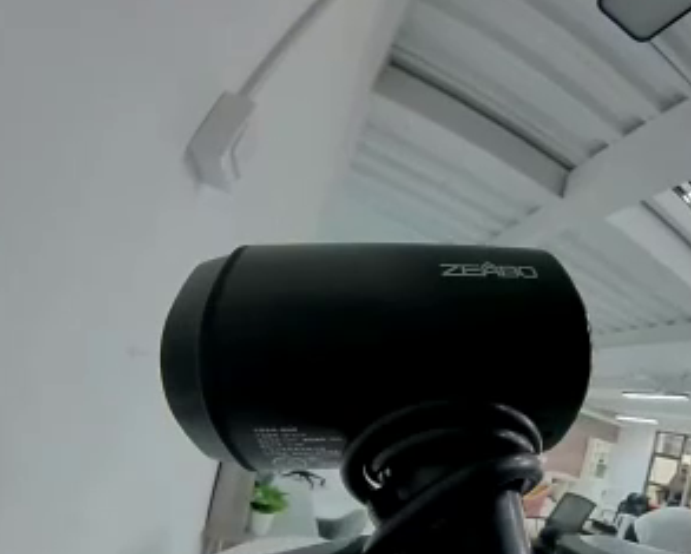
(1) Please tell me the depth of the point at column 406, row 83 as seen from the camera. Round it. Reply in plain English.
Solution: Roughly 6 feet.
(2) Camera-to-point at column 463, row 142 range? Round it. Reply in plain English.
Solution: The camera is 6 feet from the point at column 463, row 142.
(3) Which has more distance from the camera: the point at column 208, row 154 or the point at column 623, row 163? Reply in plain English.
Solution: It would be the point at column 623, row 163.
(4) Is the point at column 432, row 67 nearer than 3 feet to the camera or not? Reply YES or NO.
Solution: NO
